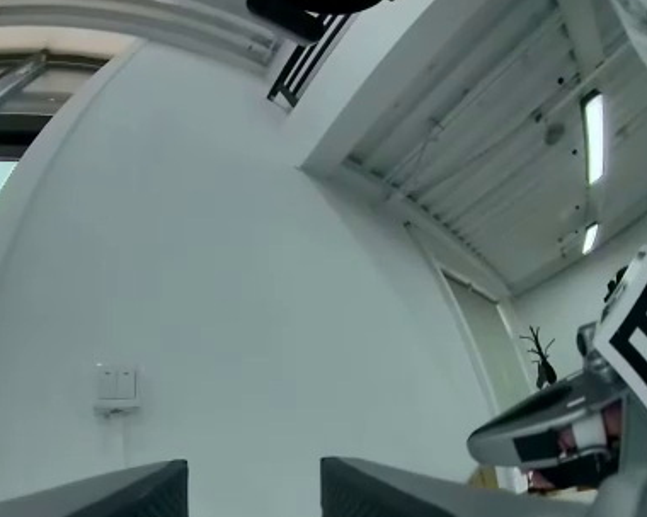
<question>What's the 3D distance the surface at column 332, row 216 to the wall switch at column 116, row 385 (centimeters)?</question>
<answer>about 114.8 centimeters</answer>
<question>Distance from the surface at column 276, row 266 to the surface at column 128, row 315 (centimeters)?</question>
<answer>about 47.2 centimeters</answer>
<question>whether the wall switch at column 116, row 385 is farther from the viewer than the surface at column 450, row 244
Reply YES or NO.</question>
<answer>NO</answer>
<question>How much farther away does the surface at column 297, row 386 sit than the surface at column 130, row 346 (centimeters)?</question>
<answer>about 19.6 centimeters</answer>
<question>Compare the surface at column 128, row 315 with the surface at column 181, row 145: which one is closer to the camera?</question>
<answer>the surface at column 128, row 315</answer>
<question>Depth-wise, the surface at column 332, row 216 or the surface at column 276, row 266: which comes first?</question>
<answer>the surface at column 276, row 266</answer>
